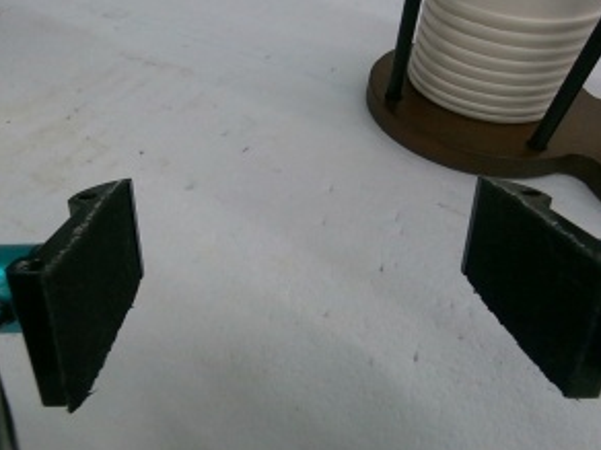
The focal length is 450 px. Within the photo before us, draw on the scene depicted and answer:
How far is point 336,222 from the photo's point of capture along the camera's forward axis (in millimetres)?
170

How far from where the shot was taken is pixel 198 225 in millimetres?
162

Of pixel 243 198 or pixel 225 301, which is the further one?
pixel 243 198

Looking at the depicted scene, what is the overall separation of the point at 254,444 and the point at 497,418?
6.6 cm

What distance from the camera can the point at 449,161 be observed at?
19.5 cm

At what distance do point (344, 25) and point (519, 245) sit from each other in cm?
24.1

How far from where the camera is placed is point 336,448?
114 mm

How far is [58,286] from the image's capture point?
0.069 m

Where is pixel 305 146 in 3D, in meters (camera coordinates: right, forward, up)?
(0.002, 0.200, 0.035)

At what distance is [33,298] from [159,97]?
0.174 m

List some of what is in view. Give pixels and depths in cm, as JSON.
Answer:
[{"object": "wooden holder", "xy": [550, 138], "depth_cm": 19.8}]

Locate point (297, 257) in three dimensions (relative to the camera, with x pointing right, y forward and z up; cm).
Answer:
(-0.1, 15.6, -1.1)

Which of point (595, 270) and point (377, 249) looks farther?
point (377, 249)

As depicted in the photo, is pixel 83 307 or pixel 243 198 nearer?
pixel 83 307

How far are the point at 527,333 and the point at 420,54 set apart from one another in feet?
0.493

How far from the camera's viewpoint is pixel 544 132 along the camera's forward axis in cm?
18.6

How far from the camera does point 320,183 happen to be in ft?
0.604

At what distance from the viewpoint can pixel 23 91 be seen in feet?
0.702
